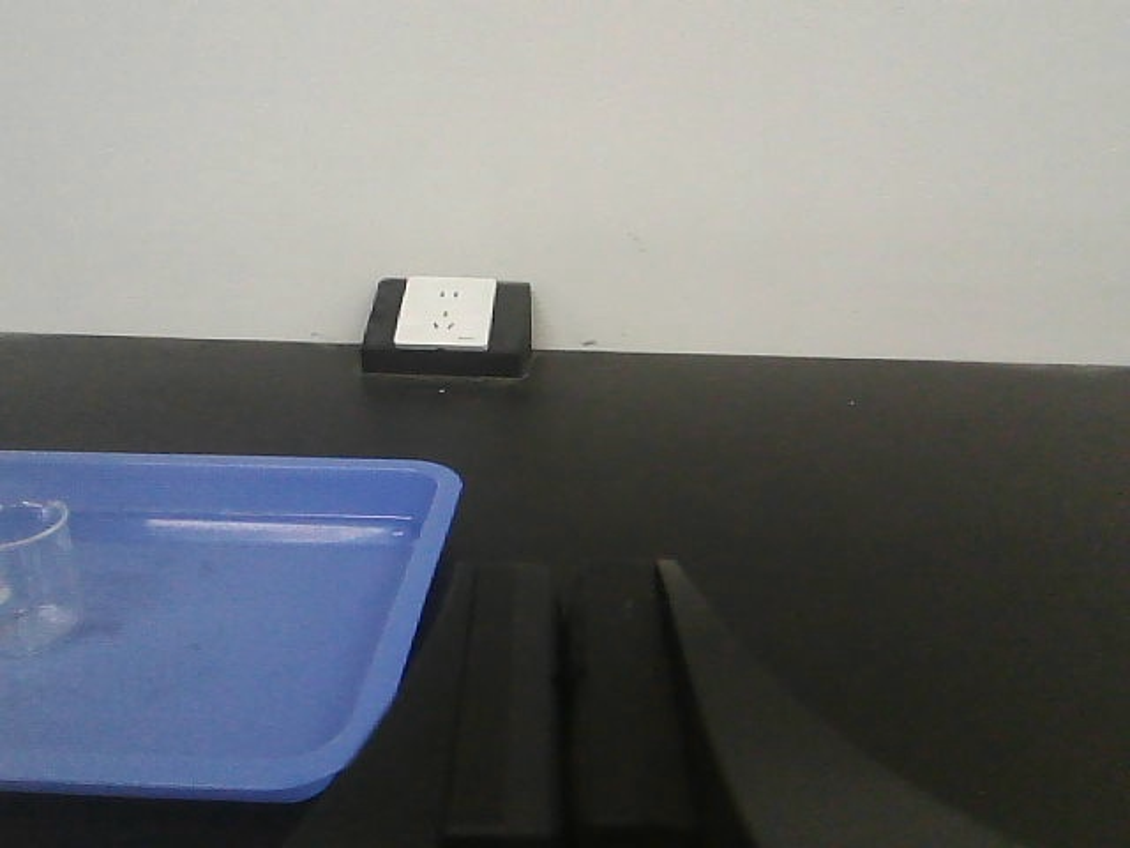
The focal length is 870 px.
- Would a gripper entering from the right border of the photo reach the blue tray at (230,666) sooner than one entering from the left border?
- no
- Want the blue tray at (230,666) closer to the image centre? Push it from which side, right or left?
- left
